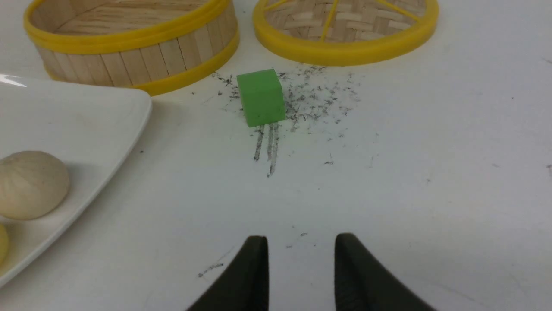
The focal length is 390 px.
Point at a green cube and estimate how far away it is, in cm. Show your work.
Location: (259, 85)
Edge pixels: (257, 72), (267, 123)
Span in pixels = √((267 - 257)² + (123 - 72)²) = 52 px
Real span ≈ 4.6 cm
Depth = focal length · real span / span in pixels = 390 · 4.6 / 52 = 34.5 cm
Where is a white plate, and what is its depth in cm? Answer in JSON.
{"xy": [77, 121], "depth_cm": 36.8}
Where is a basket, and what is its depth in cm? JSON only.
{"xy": [148, 46], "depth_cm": 36.6}
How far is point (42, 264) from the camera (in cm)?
26.0
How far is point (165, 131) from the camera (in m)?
0.356
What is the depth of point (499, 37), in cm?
42.5
